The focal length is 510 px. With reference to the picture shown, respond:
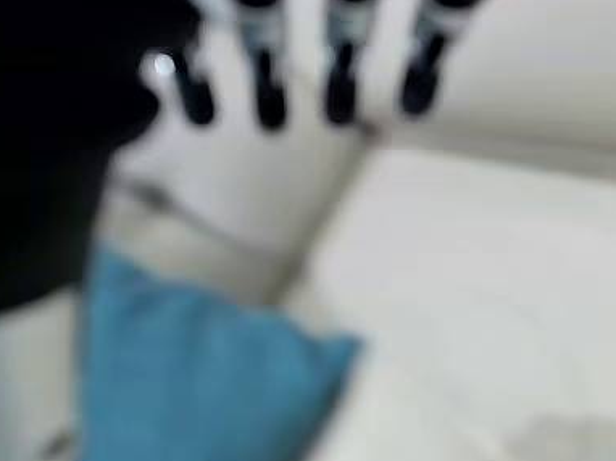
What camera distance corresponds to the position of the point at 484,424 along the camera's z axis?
0.334 meters

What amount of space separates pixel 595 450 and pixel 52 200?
0.316 metres

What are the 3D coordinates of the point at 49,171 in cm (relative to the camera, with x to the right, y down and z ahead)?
(-2.8, -0.7, 5.6)

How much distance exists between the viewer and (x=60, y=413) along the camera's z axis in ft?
0.264

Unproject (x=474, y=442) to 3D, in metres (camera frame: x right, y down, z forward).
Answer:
(0.107, 0.135, 0.333)

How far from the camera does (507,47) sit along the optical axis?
368mm

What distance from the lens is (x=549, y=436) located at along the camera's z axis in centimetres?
30.2

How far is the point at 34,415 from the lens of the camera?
2.96 inches

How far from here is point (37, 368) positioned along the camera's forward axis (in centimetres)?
7.0

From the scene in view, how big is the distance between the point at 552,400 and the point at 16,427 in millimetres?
310

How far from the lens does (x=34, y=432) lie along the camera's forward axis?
7.7cm

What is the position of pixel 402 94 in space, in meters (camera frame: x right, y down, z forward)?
(0.029, -0.042, 0.153)

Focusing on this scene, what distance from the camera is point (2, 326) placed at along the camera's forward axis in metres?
0.064

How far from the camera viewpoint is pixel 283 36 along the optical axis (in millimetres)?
136
